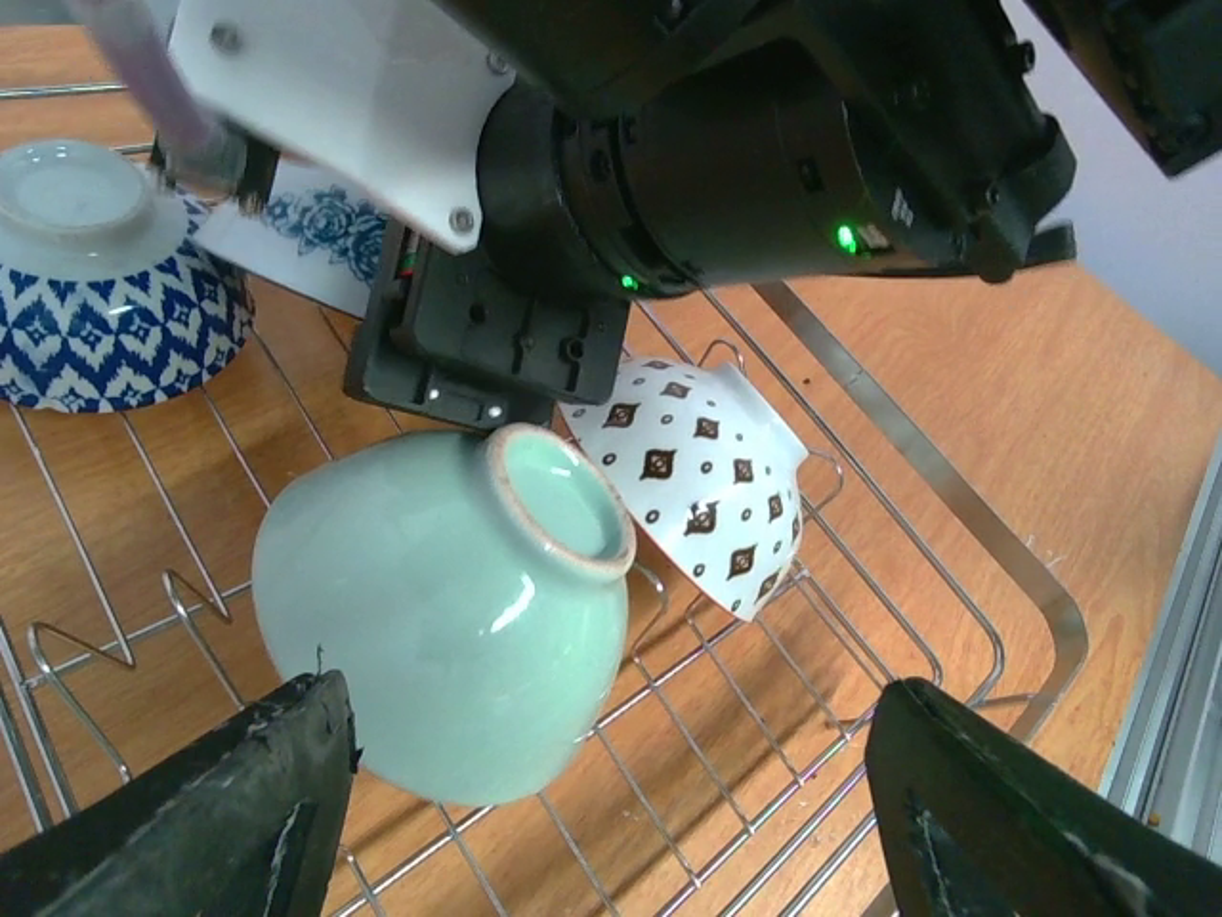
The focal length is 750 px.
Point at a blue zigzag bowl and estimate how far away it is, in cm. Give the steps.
Location: (121, 316)
Opposite edges: (126, 161), (126, 409)
Span in pixels = 409 - 161 = 248 px
Actual span ~ 9.2 cm
Distance = focal length * actual span / span in pixels = 750 * 9.2 / 248 = 27.8 cm
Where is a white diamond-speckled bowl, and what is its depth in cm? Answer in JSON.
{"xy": [694, 447], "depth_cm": 24.7}
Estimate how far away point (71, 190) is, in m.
0.263
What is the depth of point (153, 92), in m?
0.145
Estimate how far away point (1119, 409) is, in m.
0.564
